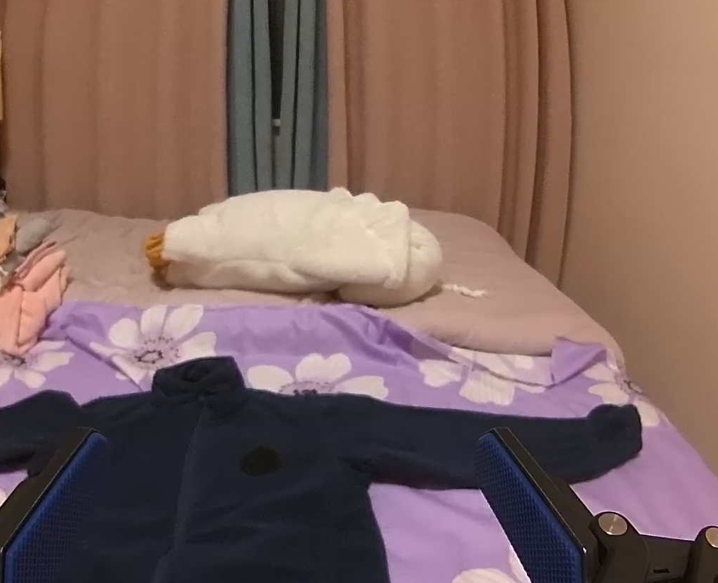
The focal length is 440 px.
In this picture, how far from the camera is the spot at pixel [187, 187]? Report lengths in millimeters. Leave out the unit. Answer: 1441
From the camera's viewpoint, is the spot at pixel [390, 266] closer in than the spot at pixel [2, 45]? Write 1 for yes and 0 for no. Answer: 1
Point to the dark navy zip-front fleece jacket. Answer: [256, 500]
